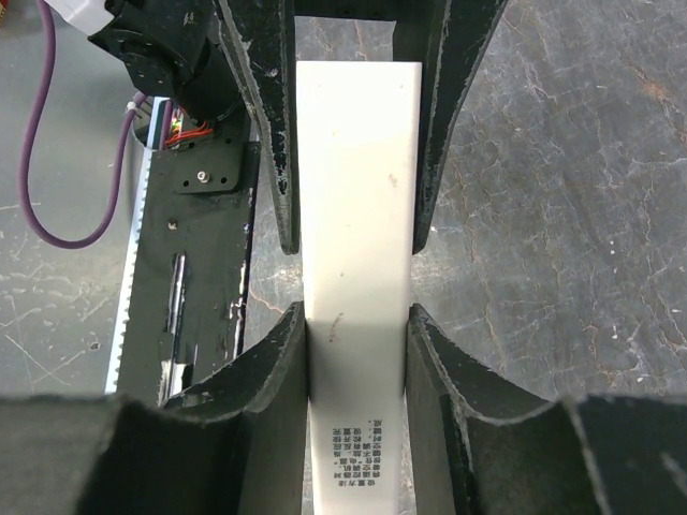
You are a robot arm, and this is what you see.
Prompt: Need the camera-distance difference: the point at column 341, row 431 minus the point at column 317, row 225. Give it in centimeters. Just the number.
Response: 2.2

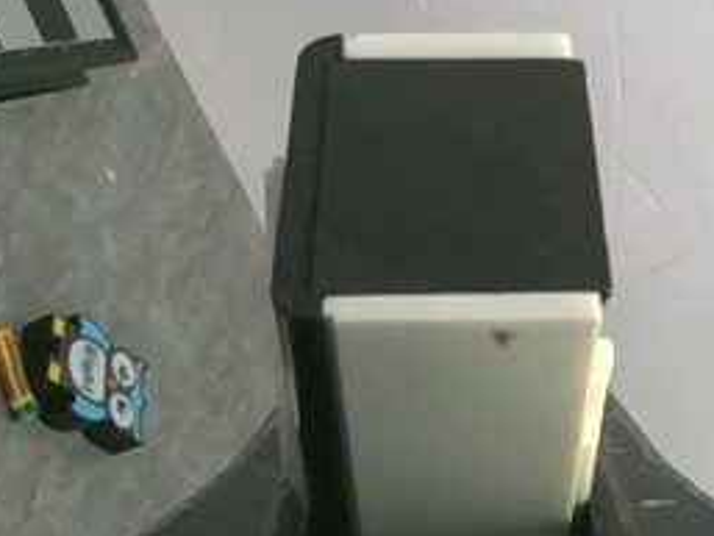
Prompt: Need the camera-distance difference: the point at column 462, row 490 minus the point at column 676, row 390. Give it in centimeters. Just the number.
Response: -75.6

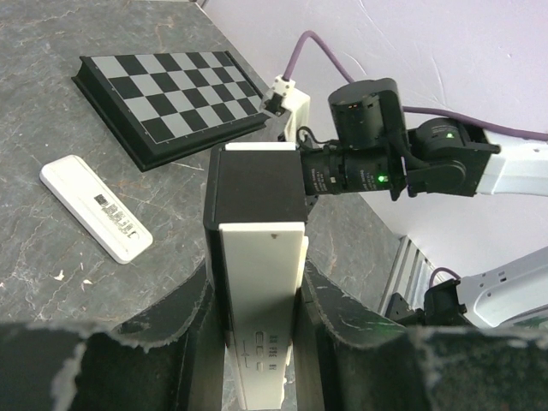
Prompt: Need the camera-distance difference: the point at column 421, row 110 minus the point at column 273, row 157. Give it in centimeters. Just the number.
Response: 55.1

